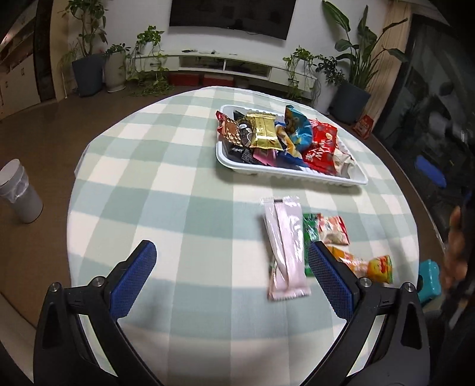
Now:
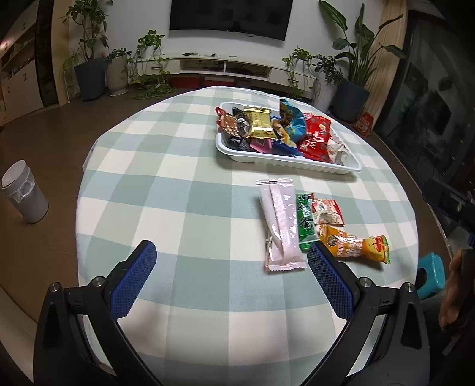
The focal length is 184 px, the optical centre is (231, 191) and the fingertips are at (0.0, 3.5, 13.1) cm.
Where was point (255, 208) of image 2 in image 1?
[258, 229]
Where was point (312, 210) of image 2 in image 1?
[318, 232]
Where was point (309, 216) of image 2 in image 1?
[316, 238]
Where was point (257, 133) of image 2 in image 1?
[261, 142]
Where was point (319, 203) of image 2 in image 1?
[325, 222]
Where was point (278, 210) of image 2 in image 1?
[284, 233]
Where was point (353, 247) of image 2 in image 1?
[358, 270]
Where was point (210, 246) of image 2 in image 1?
[211, 271]
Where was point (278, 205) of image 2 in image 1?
[284, 228]
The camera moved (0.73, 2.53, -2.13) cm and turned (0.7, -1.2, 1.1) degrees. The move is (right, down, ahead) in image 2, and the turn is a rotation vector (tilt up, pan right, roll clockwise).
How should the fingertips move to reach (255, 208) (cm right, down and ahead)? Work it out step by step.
In image 1: (258, 229)
Lens distortion: small
With the camera's turn undone = (258, 229) rotated by (-0.7, 1.2, -1.1) degrees = (263, 231)
Shift in y = 231 - 208 = 23 px
Pixels from centre = 231 - 191 = 40 px
Depth = (focal length * move down - pixels from centre * move ahead) / shift = (184 * 2.53 - 40 * (-2.13)) / 23 = (465.52 - (-85.2)) / 23 = 550.72 / 23 = 23.9 cm
Right of the camera ≈ 3.2 cm
Down from the camera ≈ 2.4 cm
From the fingertips = (right, down, depth) - fingertips = (3.2, 2.4, 23.9) - (0.0, 3.5, 13.1) = (3.2, -1.1, 10.8) cm
Between the fingers? no
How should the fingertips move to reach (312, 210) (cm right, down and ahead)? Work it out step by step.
In image 1: (318, 232)
Lens distortion: too large to triangulate
Estimated depth ≈ 23.8 cm
Right of the camera ≈ 11.2 cm
Down from the camera ≈ 2.7 cm
From the fingertips = (right, down, depth) - fingertips = (11.2, 2.7, 23.8) - (0.0, 3.5, 13.1) = (11.2, -0.8, 10.7) cm
Between the fingers? no
